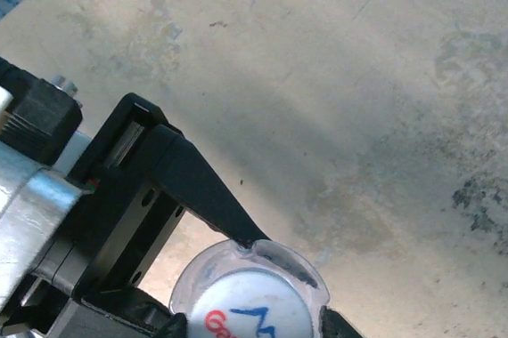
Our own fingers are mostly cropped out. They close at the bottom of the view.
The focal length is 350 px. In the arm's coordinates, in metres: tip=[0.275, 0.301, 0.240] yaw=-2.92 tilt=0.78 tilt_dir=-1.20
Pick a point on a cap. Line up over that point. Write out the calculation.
Cap: pixel (249, 335)
Going straight down, the gripper lands at: (256, 330)
Error right in the picture: about 0.000 m
Error up in the picture: about 0.000 m
Picture right, in the arm's axes = (cos(yaw), sin(yaw)) = (cos(-2.92), sin(-2.92)) = (-0.976, -0.220)
Picture up, in the arm's axes = (-sin(yaw), cos(yaw)) = (0.220, -0.976)
Move = error right * picture right + error up * picture up = 0.000 * (-0.976, -0.220) + 0.000 * (0.220, -0.976) = (0.000, 0.000) m
New position = tip + move = (0.275, 0.301) + (0.000, 0.000) = (0.275, 0.301) m
Length of the move = sqrt(0.000^2 + 0.000^2) = 0.000 m
Lined up before the move (within 0.02 m)? 0.000 < 0.02, so yes
